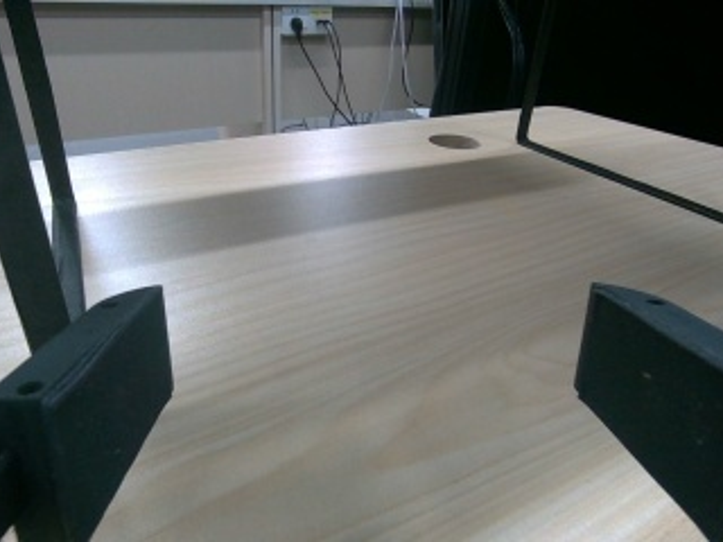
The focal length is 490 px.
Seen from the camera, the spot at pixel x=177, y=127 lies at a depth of 129.0 cm.
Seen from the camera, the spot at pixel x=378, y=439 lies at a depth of 18.4 cm.
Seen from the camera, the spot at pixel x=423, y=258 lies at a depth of 31.1 cm.
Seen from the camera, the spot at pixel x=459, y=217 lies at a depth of 37.1 cm.
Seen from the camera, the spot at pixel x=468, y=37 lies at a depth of 142.3 cm.
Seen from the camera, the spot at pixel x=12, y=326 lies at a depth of 22.2 cm.
